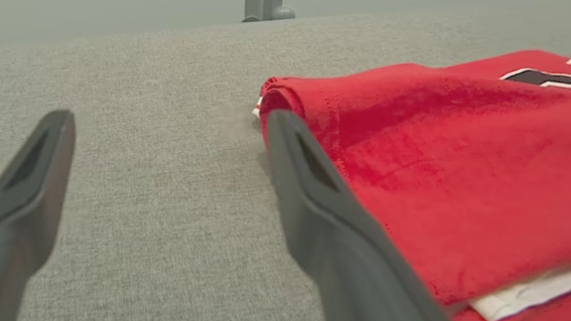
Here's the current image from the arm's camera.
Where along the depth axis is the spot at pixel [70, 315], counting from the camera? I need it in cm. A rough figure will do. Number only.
20
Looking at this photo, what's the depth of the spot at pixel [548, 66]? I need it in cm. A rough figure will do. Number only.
34
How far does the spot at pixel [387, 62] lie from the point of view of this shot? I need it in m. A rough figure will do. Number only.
0.40
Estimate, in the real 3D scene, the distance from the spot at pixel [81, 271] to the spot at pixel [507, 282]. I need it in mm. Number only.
176
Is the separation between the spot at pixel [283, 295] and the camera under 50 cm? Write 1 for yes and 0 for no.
1
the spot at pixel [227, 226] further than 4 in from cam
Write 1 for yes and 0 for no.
1
